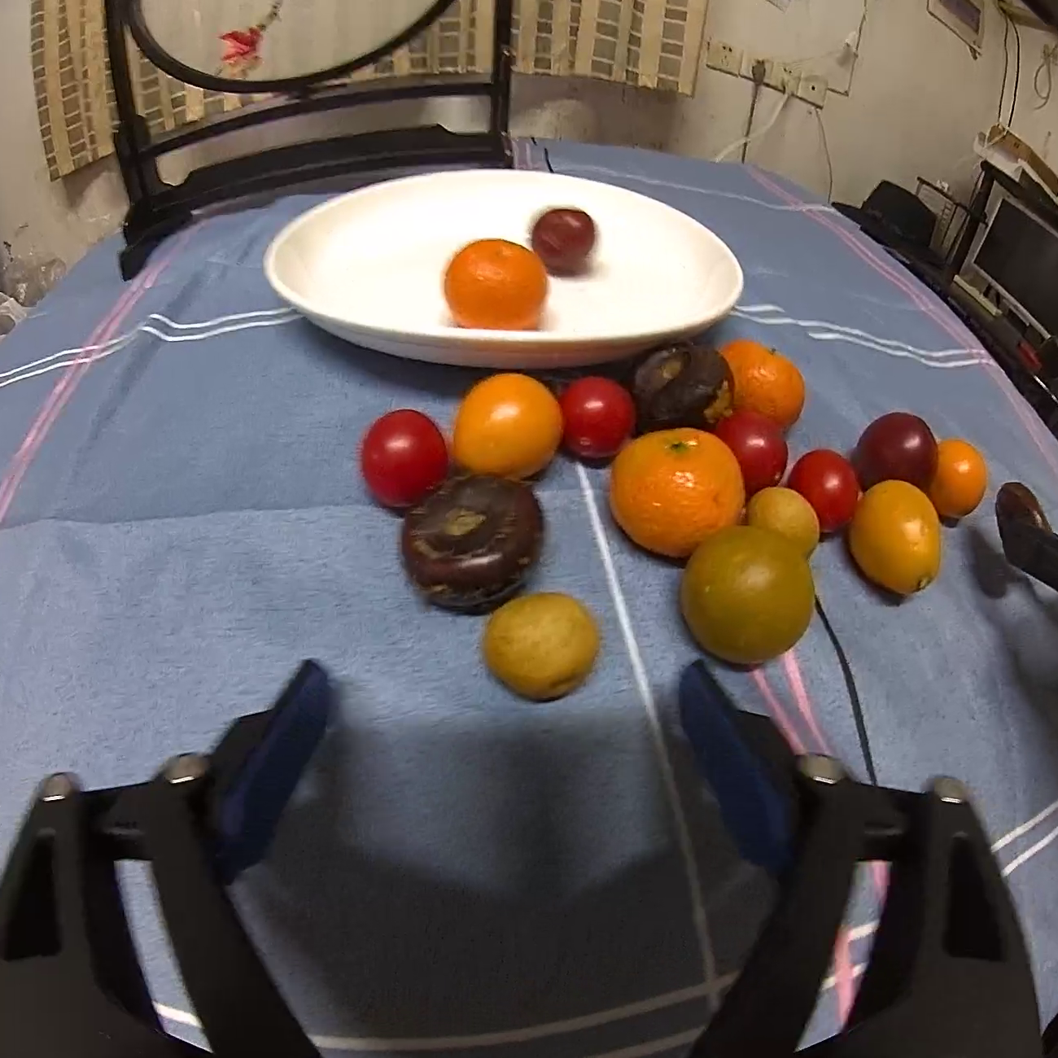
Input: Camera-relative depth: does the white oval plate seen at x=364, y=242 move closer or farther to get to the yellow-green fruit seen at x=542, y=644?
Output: closer
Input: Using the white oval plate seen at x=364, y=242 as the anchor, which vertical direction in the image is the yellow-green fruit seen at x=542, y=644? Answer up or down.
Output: down
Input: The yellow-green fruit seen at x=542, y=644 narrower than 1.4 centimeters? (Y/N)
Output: N
